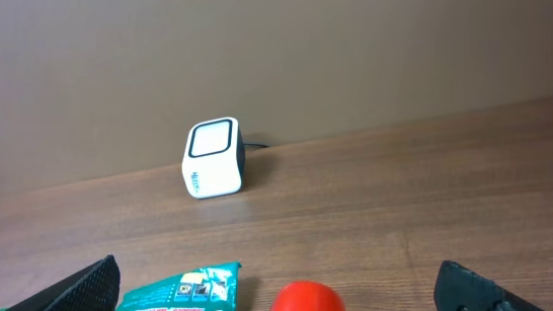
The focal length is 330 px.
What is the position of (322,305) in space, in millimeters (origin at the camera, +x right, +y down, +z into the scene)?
(33, 108, 236)

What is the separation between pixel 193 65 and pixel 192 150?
0.16 m

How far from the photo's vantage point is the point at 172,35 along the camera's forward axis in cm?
56.4

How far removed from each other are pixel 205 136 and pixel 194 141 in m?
0.02

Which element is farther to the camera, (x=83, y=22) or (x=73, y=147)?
(x=73, y=147)

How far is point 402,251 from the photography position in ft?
1.10

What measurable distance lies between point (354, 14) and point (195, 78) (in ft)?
0.96

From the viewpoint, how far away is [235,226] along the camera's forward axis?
0.44m

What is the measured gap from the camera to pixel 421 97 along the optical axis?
0.57m

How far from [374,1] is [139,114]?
46.9cm

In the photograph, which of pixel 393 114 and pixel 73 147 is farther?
pixel 73 147

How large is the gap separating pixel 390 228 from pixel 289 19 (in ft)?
1.18

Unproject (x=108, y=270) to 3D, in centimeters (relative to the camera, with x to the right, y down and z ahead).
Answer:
(-4.6, 3.2, 9.0)

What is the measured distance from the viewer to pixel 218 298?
306mm

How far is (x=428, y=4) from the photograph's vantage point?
50.0cm

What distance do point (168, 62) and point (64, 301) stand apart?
572mm

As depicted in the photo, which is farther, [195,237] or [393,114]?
[393,114]

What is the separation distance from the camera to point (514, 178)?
1.284 feet

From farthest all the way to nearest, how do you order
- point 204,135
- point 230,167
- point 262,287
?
point 204,135
point 230,167
point 262,287

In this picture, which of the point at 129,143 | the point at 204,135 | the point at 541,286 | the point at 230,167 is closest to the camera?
the point at 541,286

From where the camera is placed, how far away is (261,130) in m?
0.63

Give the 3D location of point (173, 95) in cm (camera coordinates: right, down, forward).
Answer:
(-19.3, -11.2, 61.5)

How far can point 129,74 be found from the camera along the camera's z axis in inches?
23.83
